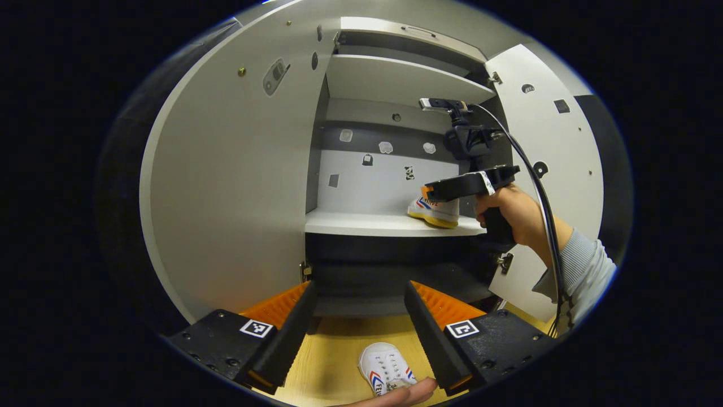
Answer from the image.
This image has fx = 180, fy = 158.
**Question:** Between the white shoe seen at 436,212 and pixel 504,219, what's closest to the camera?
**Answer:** pixel 504,219

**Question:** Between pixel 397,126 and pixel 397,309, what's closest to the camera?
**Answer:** pixel 397,309

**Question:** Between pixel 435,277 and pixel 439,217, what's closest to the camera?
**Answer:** pixel 439,217

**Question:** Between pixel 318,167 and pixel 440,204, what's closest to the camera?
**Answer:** pixel 440,204

